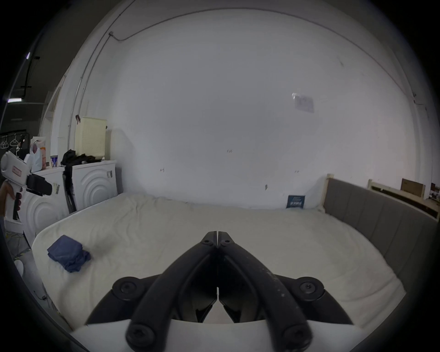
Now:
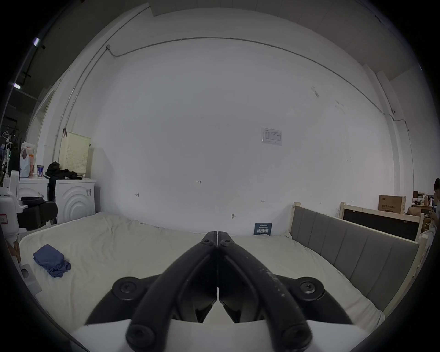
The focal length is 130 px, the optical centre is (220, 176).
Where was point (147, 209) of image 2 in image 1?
[173, 184]
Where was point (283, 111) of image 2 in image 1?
[311, 78]
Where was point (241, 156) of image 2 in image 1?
[273, 123]
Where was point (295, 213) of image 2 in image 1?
[328, 185]
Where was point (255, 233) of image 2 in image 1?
[288, 206]
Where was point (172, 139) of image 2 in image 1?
[197, 108]
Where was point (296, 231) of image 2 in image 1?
[330, 204]
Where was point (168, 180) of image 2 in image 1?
[195, 151]
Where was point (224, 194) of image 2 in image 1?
[257, 163]
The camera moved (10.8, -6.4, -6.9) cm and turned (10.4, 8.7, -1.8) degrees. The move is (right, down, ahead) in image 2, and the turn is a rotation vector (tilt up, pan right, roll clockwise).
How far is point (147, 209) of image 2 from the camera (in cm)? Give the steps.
In image 1: (173, 184)
Lens distortion: too large to triangulate
Depth by eye ≈ 114.9 cm
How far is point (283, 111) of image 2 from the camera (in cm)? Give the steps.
In image 1: (311, 78)
Lens distortion: too large to triangulate
Depth by eye ≈ 121.3 cm
